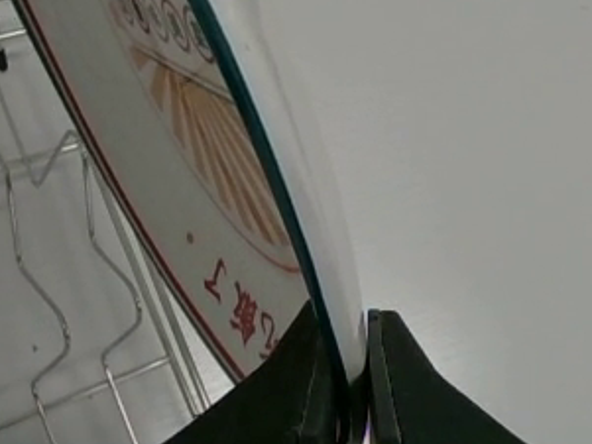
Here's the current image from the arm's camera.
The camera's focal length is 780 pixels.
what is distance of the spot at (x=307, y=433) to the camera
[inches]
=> 3.5in.
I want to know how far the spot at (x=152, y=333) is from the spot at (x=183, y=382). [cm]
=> 2.8cm.
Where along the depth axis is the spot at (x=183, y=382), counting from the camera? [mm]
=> 372mm.
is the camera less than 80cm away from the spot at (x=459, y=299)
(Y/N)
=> Y.
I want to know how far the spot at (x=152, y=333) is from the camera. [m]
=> 0.377m.
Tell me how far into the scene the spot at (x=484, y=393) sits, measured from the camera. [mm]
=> 409mm.
